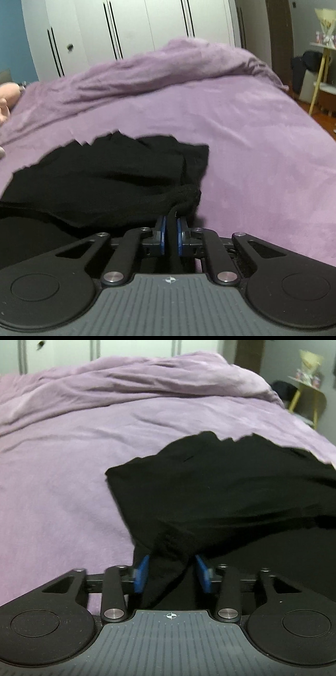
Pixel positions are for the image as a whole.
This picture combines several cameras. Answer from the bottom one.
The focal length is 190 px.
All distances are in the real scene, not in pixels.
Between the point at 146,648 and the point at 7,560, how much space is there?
0.21m

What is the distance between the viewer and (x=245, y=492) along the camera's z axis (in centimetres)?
22.0

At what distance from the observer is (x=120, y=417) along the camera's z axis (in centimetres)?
45.4

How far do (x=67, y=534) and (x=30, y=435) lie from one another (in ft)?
1.32

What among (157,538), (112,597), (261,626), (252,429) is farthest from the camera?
(252,429)

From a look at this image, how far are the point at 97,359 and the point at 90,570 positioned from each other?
0.91 meters

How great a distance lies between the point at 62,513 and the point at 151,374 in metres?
0.63

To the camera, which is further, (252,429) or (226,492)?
(252,429)

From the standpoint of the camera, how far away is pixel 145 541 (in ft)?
0.58

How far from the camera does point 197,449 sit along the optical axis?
0.30 m

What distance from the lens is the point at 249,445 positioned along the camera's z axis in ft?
1.07

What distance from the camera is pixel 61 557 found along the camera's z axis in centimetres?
17.0

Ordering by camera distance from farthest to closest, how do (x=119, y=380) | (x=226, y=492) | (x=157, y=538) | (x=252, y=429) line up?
(x=119, y=380) → (x=252, y=429) → (x=226, y=492) → (x=157, y=538)

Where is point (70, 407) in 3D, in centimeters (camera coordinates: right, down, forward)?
(-31.6, -32.7, 50.8)

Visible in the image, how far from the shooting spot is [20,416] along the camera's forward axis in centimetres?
45.3

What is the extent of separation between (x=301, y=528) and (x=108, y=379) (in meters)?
0.71

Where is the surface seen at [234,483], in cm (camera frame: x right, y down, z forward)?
(8.5, -3.1, 23.7)

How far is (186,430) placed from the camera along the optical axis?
384mm

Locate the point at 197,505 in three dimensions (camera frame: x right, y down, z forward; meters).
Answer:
(0.031, -0.002, 0.199)

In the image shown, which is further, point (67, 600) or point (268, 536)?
point (268, 536)

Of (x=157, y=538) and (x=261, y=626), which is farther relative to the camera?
(x=157, y=538)

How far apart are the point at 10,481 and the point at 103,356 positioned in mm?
1830

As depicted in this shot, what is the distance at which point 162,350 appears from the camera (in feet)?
4.70
